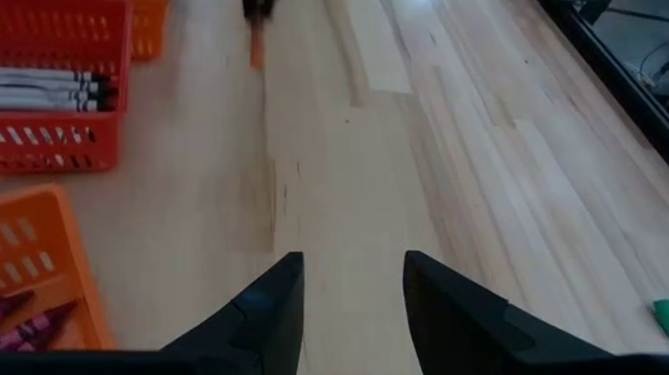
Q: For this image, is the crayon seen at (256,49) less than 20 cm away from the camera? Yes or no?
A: no
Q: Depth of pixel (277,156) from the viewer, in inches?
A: about 11.3 in
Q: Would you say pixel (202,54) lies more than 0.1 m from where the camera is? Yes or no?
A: yes
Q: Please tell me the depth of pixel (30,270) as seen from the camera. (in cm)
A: about 18.6 cm
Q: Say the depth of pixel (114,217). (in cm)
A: about 22.6 cm
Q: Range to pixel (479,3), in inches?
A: about 21.0 in
